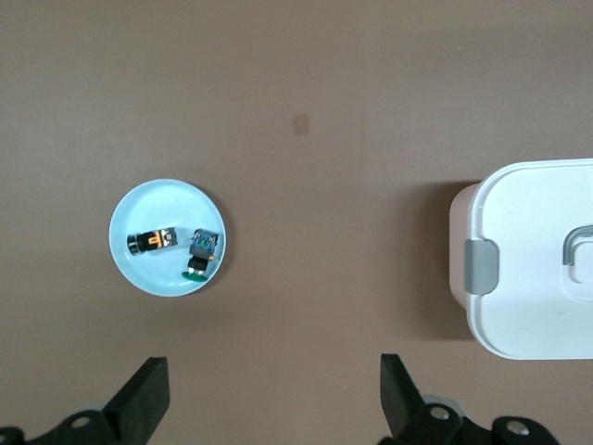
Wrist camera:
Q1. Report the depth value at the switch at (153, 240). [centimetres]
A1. Somewhere near 55.5 centimeters.

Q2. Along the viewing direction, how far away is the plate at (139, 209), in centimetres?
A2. About 57.4 centimeters.

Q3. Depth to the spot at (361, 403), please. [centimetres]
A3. It's 59.8 centimeters away.

